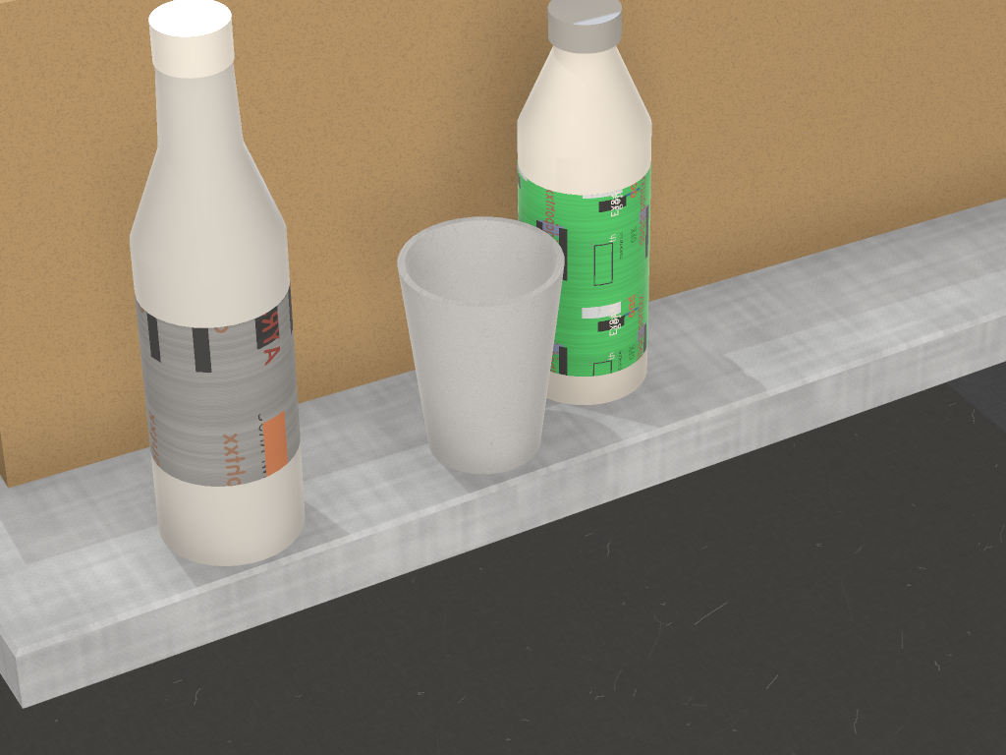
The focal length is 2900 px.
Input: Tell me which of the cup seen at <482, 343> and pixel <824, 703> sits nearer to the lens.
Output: the cup seen at <482, 343>
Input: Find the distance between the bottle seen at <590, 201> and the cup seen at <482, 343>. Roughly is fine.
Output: 8 cm
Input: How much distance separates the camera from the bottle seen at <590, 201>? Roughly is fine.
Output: 119 cm
